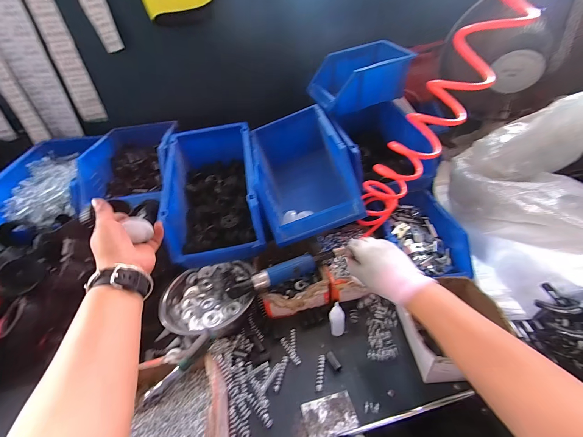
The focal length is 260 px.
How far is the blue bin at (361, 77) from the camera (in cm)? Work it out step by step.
Edge pixels: (307, 88), (414, 57)
Physical span across the view ≈ 30.4 cm
Span in pixels = √((414 − 307)² + (88 − 57)²) = 111 px
Depth = focal length × physical span / span in pixels = 260 × 30.4 / 111 = 71.2 cm
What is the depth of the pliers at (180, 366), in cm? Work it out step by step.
Edge pixels: (209, 335), (139, 409)
Physical span across the view ≈ 15.7 cm
Span in pixels = √((209 − 139)² + (409 − 335)²) = 102 px
Depth = focal length × physical span / span in pixels = 260 × 15.7 / 102 = 40.0 cm
